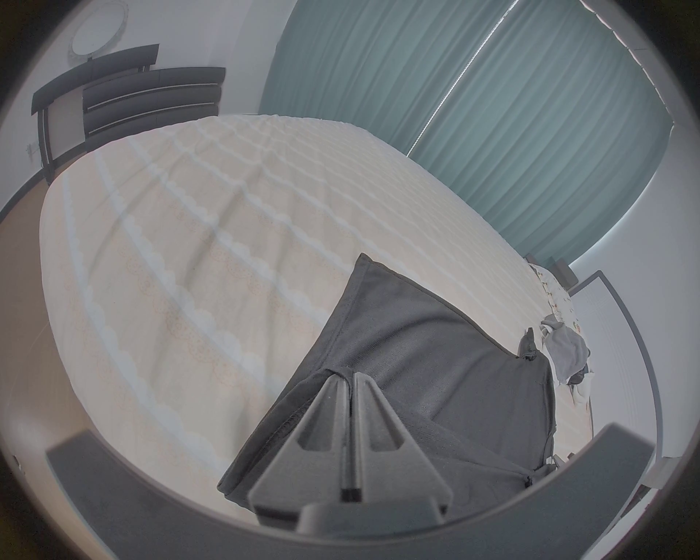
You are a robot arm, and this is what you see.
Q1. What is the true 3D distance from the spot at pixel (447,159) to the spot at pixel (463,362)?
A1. 1522 millimetres

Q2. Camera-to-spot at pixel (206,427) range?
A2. 93 millimetres

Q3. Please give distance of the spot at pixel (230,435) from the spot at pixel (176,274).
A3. 146 millimetres

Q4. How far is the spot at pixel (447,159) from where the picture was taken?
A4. 1185 millimetres

